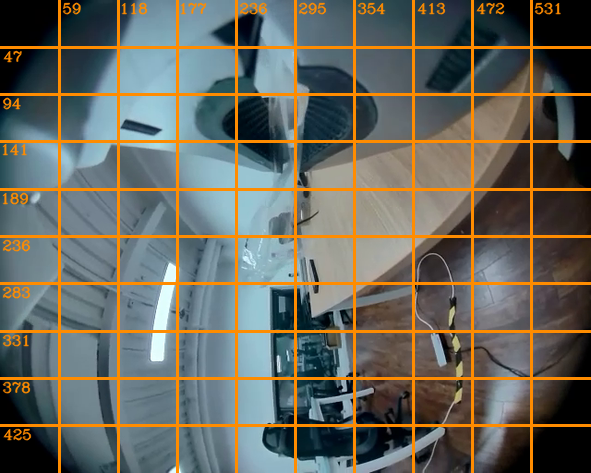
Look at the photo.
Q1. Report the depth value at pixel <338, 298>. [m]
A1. 0.28 meters

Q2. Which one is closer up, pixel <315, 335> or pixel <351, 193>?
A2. pixel <351, 193>

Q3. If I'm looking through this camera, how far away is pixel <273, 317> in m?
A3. 2.54 meters

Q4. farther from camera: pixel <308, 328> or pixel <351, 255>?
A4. pixel <308, 328>

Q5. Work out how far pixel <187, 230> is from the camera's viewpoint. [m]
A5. 2.21 meters

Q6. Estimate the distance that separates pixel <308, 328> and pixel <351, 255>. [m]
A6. 2.66 meters

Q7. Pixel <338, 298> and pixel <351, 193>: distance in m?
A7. 0.21 meters

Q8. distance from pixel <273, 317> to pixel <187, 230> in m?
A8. 2.32 meters

